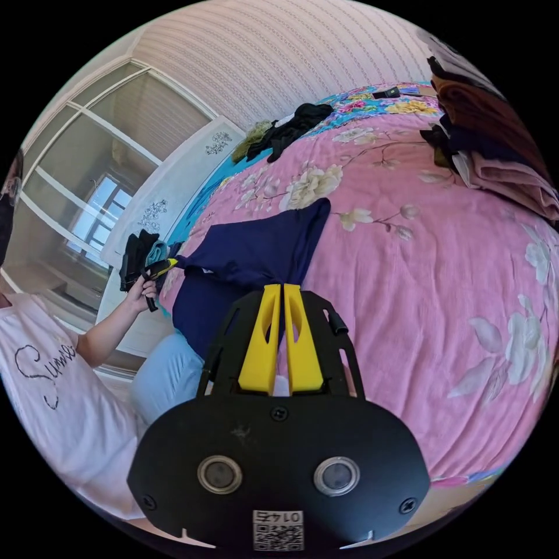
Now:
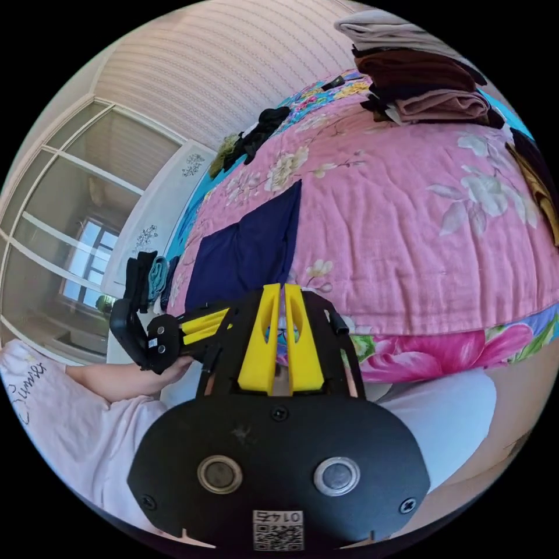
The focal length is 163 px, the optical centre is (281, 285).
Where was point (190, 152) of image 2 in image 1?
[219, 129]
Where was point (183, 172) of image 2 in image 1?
[206, 149]
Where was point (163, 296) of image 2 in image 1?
[158, 282]
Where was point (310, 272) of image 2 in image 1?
hidden
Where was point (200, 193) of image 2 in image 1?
[219, 176]
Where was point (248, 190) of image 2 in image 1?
[262, 198]
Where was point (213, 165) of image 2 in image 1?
[238, 149]
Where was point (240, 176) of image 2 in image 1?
[259, 175]
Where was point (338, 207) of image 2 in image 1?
[354, 296]
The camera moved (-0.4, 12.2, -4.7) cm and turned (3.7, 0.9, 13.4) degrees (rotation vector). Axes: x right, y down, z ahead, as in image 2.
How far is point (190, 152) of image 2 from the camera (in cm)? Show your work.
In image 1: (219, 129)
Lens distortion: too large to triangulate
Depth ≈ 128.6 cm
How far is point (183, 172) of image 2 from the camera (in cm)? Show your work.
In image 1: (206, 149)
Lens distortion: too large to triangulate
Depth ≈ 124.2 cm
